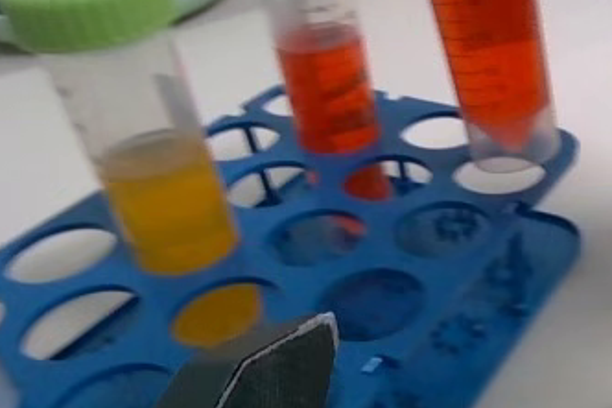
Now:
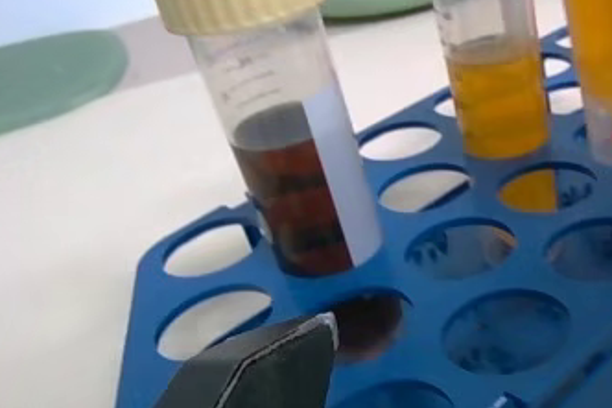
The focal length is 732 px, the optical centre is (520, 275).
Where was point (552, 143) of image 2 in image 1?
[239, 247]
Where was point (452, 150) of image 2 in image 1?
[124, 261]
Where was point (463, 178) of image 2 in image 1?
[138, 295]
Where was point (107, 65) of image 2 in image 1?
out of view
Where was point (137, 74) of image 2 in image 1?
out of view
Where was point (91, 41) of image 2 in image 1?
out of view
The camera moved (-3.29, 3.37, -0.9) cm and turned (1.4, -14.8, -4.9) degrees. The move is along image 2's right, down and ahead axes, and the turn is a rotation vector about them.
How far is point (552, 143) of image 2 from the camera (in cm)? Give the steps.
Match in image 1: (239, 247)
Lens distortion: small
Corrected for the turn = (239, 247) rotated by (-1.4, 14.8, 4.9) degrees = (443, 251)
Disparity in x = 443 - 552 = -109 px
Pixels from centre = 443 - 520 = -77 px
Depth = (focal length * move right - pixels from centre * move ahead) / disparity = (732 * (-3.29) - (-77) * (-0.9)) / (-109) = (-2408.28 - 69.3) / (-109) = -2477.58 / (-109) = 22.7 cm
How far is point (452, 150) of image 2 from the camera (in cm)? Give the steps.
Match in image 1: (124, 261)
Lens distortion: small
Corrected for the turn = (124, 261) rotated by (-1.4, 14.8, 4.9) degrees = (344, 256)
Disparity in x = 344 - 452 = -108 px
Pixels from centre = 344 - 520 = -176 px
Depth = (focal length * move right - pixels from centre * move ahead) / disparity = (732 * (-3.29) - (-176) * (-0.9)) / (-108) = (-2408.28 - 158.4) / (-108) = -2566.68 / (-108) = 23.8 cm
